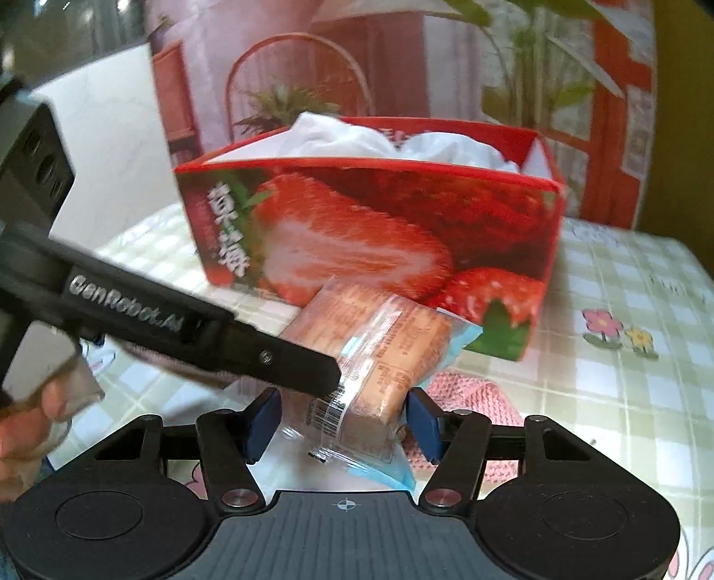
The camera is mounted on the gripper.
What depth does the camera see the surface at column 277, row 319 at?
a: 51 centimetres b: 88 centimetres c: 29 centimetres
c: 29 centimetres
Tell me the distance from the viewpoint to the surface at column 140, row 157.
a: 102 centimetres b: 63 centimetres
a: 102 centimetres
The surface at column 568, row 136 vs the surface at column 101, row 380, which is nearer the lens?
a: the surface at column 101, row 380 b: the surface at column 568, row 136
a: the surface at column 101, row 380
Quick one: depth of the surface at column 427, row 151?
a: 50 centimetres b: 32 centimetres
b: 32 centimetres
